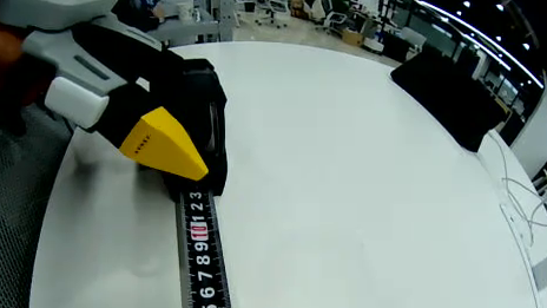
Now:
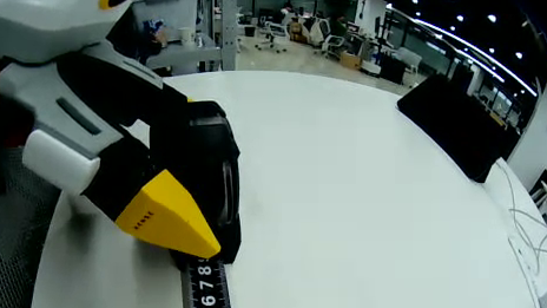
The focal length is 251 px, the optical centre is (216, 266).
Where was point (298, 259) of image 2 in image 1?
[285, 195]
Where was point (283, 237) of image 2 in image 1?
[271, 177]
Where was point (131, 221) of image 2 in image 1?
[132, 146]
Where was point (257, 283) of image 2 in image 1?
[246, 214]
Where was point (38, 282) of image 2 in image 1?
[43, 225]
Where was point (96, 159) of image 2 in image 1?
[106, 97]
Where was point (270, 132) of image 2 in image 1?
[263, 93]
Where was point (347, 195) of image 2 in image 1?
[333, 146]
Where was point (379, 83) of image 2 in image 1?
[380, 59]
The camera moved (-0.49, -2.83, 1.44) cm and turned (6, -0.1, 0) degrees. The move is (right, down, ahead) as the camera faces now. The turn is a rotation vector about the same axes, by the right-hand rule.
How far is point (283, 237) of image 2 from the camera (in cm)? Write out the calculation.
Same point in image 1: (271, 177)
Lens distortion: too large to triangulate
Estimated depth ≈ 17.1 cm
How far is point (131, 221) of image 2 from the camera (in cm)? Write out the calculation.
Same point in image 1: (132, 146)
Lens distortion: too large to triangulate
Estimated depth ≈ 10.3 cm
